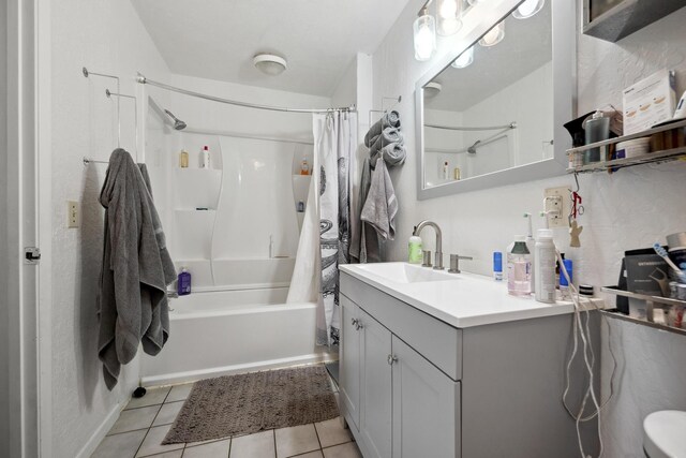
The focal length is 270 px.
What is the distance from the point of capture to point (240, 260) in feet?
9.00

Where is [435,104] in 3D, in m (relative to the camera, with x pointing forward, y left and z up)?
(1.44, -0.49, 0.66)

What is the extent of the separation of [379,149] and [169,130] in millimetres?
2040

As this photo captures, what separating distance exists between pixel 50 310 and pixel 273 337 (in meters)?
1.22

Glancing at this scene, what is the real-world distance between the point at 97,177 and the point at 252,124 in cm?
172

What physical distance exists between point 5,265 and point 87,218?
0.41 metres

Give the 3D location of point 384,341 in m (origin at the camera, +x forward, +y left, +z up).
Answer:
(0.95, -0.14, -0.39)

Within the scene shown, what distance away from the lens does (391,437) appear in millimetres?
900

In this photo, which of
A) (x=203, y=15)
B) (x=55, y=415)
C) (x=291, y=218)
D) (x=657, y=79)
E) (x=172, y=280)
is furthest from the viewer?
(x=291, y=218)

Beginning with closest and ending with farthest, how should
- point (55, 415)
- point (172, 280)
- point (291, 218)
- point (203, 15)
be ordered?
1. point (55, 415)
2. point (172, 280)
3. point (203, 15)
4. point (291, 218)

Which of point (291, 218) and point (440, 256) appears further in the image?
point (291, 218)

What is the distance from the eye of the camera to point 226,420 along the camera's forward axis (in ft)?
4.84

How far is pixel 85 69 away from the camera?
4.19 feet

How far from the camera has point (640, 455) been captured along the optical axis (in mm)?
667

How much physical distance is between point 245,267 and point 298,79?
1.93m

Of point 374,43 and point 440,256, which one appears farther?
point 374,43

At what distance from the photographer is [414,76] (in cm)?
163

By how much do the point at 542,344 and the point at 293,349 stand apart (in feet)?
5.65

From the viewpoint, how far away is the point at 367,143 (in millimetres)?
2041

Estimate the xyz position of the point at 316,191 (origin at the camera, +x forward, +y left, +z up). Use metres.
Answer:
(2.13, 0.21, 0.29)

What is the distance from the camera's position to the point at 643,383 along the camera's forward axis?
654mm

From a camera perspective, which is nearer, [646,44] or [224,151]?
[646,44]

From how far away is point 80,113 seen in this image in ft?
4.09
